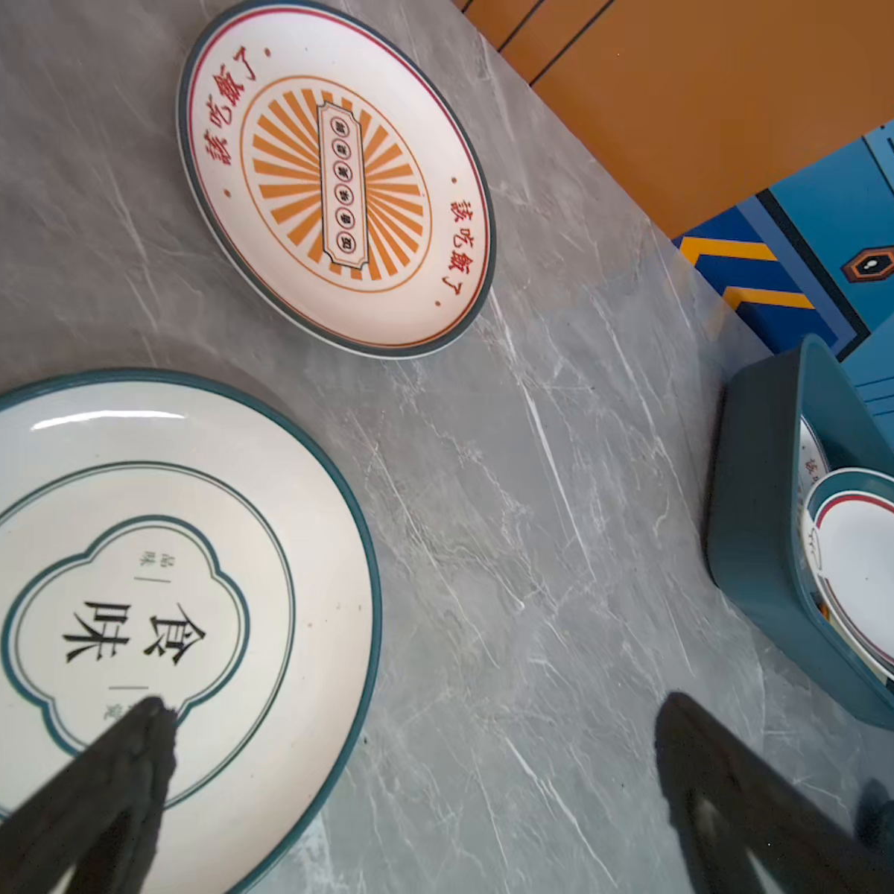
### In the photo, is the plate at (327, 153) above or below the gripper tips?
above

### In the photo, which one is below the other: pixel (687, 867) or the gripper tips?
pixel (687, 867)

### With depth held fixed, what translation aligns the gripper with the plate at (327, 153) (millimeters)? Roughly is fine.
44 mm left; 95 mm up

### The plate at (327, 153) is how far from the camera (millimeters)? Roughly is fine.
269 mm

